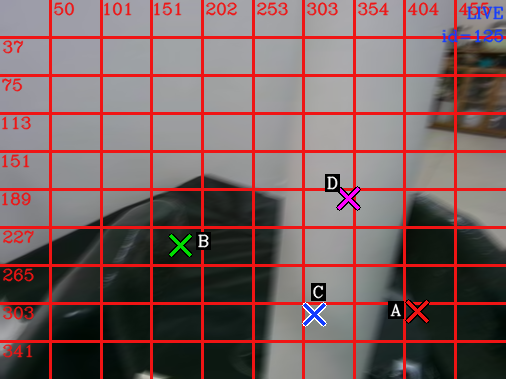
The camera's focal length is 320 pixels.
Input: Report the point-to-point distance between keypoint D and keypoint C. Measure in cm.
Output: 3.2 centimetres
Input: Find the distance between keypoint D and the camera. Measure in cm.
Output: 7.1 centimetres
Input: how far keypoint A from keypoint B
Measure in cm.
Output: 6.7 centimetres
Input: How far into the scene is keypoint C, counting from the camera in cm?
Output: 8.1 centimetres
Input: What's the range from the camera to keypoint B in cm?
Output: 9.5 centimetres
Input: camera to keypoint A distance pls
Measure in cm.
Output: 8.1 centimetres
